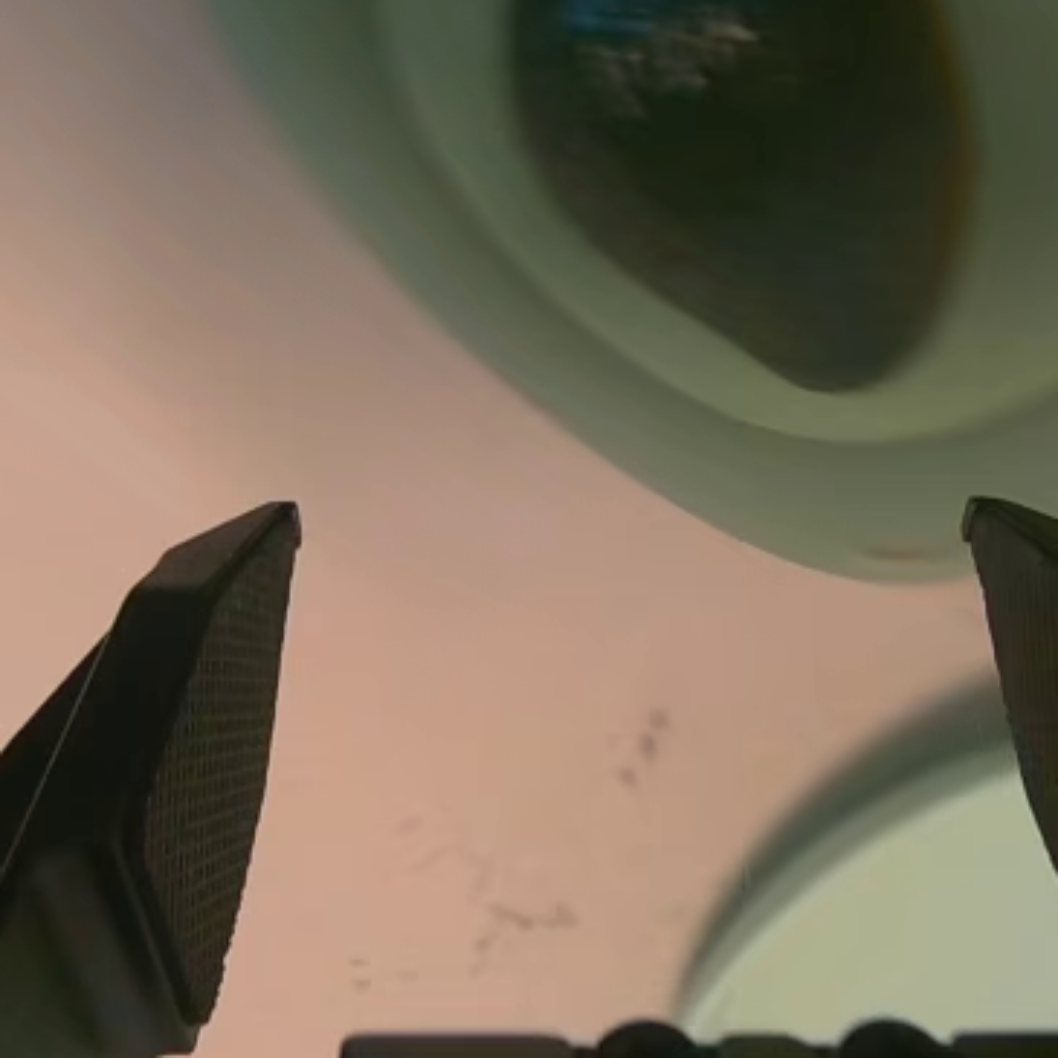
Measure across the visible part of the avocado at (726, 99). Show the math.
Real span ~ 7.0 cm
Endpoints: (543, 171), (935, 18)
Apparent span = sqrt((935 - 543)**2 + (171 - 18)**2) = 421 px
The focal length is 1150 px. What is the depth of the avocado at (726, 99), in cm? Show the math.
Depth = focal length * real span / apparent span = 1150 * 7.0 / 421 = 19.1 cm
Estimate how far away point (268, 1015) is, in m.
0.26
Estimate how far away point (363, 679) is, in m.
0.23
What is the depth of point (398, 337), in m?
0.20
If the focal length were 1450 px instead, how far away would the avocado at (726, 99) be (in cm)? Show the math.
Depth = focal length * real span / apparent span = 1450 * 7.0 / 421 = 24.1 cm
